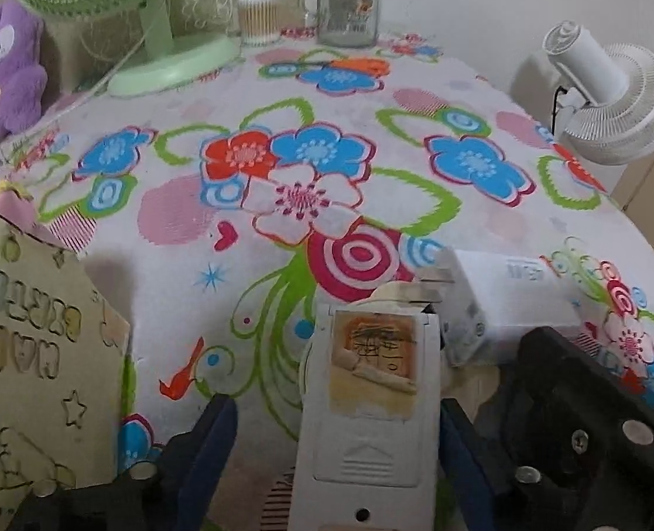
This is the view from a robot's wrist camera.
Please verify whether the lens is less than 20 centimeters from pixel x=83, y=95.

no

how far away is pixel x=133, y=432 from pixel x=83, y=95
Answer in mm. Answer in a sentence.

The distance separating pixel x=83, y=95 and pixel x=133, y=432 is roughly 463 millimeters.

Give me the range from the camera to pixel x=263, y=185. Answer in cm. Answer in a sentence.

From where the picture was taken, pixel x=263, y=185 is about 21.5 centimeters away.

